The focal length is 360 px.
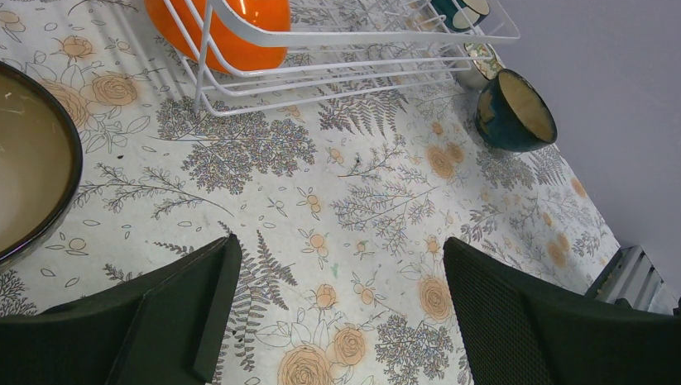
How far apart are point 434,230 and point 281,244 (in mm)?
175

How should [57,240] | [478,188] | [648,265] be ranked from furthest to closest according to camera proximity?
[648,265], [478,188], [57,240]

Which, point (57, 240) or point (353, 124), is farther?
point (353, 124)

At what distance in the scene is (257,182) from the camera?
28.2cm

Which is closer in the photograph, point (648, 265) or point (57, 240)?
point (57, 240)

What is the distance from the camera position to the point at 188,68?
27.9cm

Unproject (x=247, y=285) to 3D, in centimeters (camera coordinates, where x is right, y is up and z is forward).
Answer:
(-6.3, -6.3, 24.1)

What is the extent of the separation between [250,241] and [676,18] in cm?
74.3

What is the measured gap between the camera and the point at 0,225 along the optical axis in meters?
0.177

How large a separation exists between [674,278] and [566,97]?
0.389 meters

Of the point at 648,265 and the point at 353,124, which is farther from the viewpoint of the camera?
the point at 648,265

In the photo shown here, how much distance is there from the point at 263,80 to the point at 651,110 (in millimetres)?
670

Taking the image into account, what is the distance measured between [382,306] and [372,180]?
12.2 cm

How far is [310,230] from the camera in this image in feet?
0.942

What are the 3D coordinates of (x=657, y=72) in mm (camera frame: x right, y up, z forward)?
(533, 202, 589)

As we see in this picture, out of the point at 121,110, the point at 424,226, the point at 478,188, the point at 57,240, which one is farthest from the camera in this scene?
the point at 478,188

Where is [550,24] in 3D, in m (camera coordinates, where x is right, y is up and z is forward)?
(0.407, 0.326, 0.681)

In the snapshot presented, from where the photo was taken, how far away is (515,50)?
736 mm

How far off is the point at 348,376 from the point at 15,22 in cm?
32.8

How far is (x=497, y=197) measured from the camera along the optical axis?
18.31 inches

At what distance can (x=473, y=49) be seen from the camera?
21.98 inches

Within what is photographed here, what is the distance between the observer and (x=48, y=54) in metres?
0.238

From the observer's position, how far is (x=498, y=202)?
46.0cm
